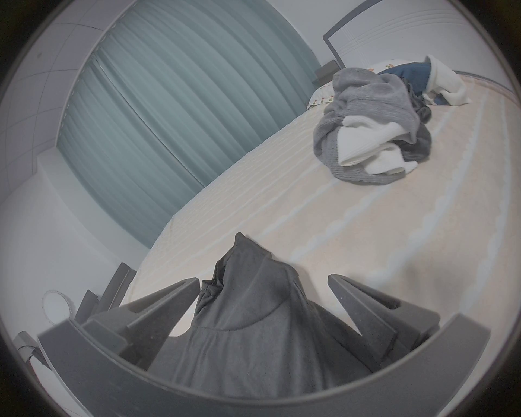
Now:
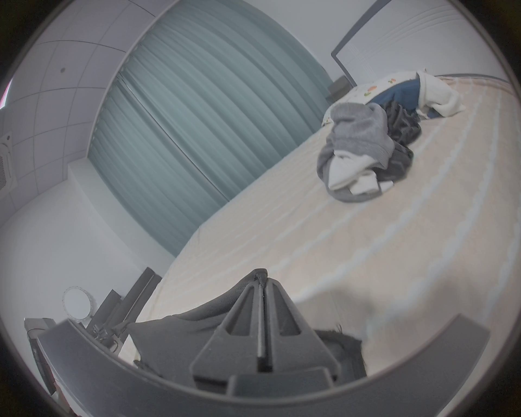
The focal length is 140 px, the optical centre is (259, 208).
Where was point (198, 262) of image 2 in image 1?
[169, 259]
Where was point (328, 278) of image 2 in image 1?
hidden
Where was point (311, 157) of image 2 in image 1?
[299, 137]
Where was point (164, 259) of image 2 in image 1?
[139, 253]
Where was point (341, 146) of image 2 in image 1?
[357, 109]
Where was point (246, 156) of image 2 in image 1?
[224, 138]
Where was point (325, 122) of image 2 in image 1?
[311, 105]
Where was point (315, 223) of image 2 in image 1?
[318, 211]
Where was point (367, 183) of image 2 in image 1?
[392, 159]
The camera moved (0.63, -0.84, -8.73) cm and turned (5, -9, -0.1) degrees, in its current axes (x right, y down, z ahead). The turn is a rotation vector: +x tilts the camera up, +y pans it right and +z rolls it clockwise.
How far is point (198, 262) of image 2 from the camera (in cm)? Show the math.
Match in image 1: (169, 259)
Lens distortion: too large to triangulate
Depth by eye ~ 58.0 cm
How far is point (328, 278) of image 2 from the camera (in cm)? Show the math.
Match in image 1: hidden, so can't triangulate
Depth by eye ~ 16.5 cm
